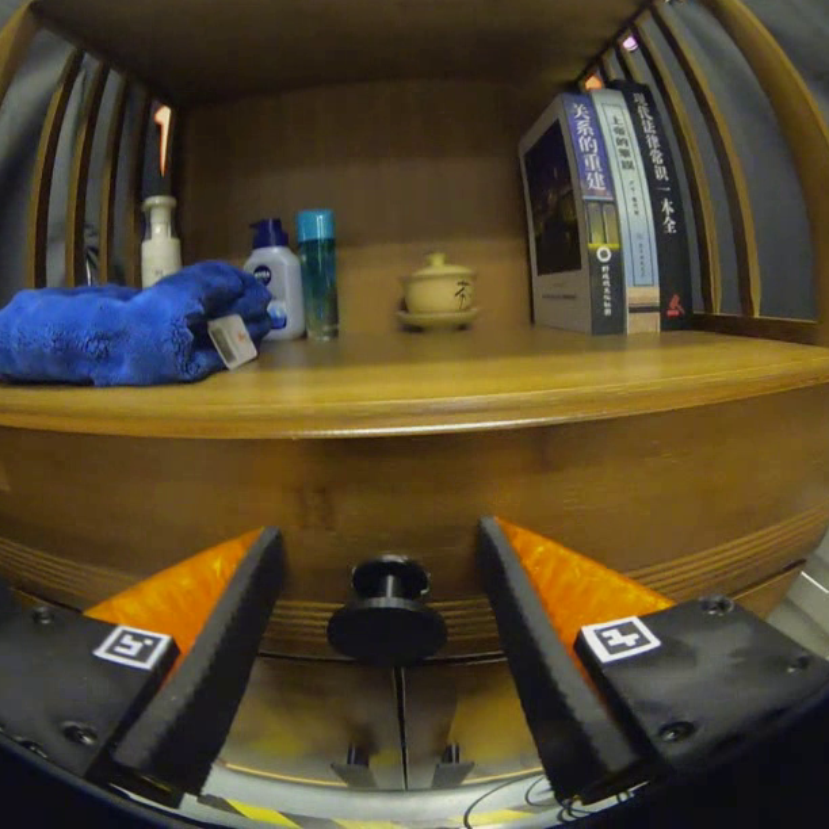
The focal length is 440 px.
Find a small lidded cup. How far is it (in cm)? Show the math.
Location: (438, 290)
Edge pixels: (402, 294), (474, 288)
Size in the image = √((474 - 402)² + (294 - 288)²) = 72 px
True size ≈ 7.0 cm
Depth = focal length · true size / size in the image = 440 · 7.0 / 72 = 42.8 cm
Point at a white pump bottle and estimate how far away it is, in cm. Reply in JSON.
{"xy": [160, 240], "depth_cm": 41.2}
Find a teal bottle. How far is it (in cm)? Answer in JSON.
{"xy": [317, 272], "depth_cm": 42.6}
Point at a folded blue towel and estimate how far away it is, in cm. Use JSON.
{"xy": [118, 331], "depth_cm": 19.6}
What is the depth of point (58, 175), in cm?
27.3
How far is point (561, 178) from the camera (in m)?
0.34
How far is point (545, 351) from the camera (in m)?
0.26
